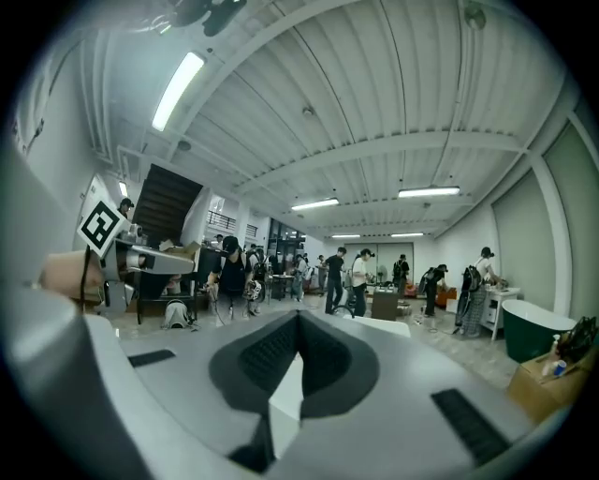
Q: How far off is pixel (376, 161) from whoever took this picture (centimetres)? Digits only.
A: 203.1
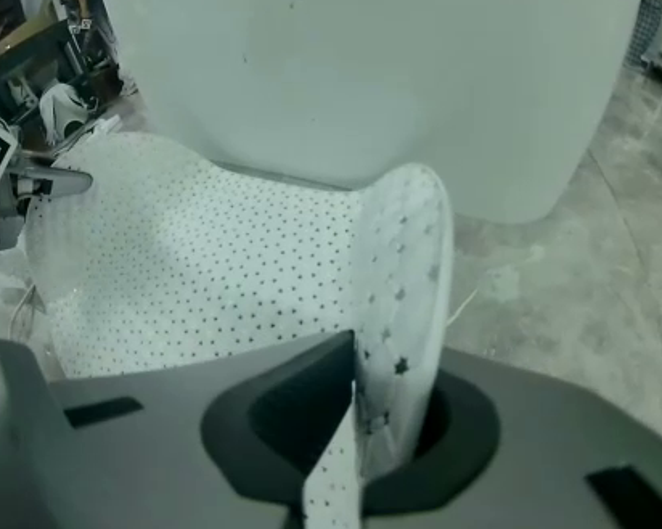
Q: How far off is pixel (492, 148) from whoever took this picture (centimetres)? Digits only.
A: 17.5
